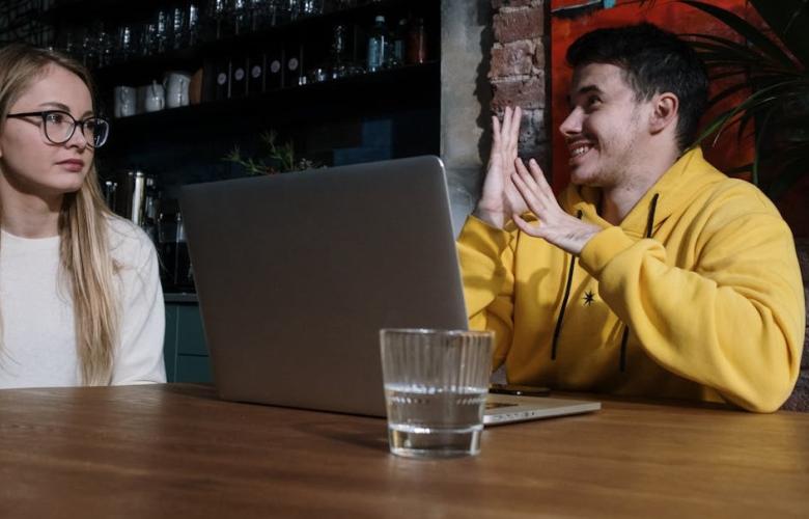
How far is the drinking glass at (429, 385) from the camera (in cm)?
66.2
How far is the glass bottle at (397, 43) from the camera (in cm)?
334.0
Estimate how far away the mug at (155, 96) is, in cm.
421.1
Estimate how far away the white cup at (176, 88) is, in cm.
414.1
